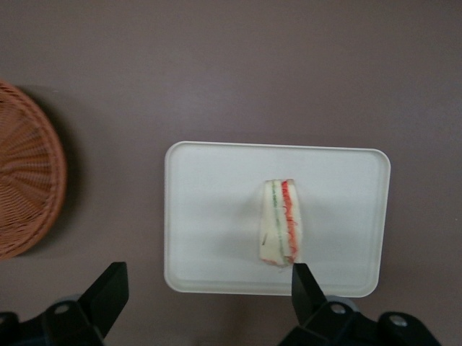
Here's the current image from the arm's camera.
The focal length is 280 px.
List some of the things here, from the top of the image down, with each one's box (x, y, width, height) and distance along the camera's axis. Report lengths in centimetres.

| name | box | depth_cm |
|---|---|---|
| brown wicker basket | [0, 81, 66, 178] | 45.9 |
| white rectangular tray | [165, 142, 226, 155] | 48.1 |

